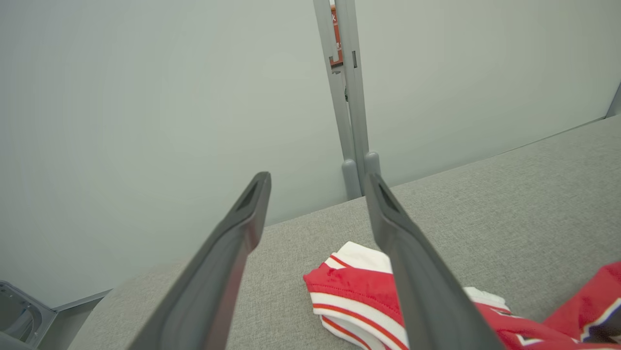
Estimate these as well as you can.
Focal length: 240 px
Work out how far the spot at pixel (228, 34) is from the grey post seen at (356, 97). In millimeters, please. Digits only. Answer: 292
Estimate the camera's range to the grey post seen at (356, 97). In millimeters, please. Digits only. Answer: 542
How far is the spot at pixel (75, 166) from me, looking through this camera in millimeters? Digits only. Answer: 491
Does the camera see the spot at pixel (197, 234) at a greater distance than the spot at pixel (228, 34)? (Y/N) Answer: Y.
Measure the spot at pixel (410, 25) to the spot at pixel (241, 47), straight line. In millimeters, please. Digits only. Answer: 345
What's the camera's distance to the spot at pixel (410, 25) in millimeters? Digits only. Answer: 481
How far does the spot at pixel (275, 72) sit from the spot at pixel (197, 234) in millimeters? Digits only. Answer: 476
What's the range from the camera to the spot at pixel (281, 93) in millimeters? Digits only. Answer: 504
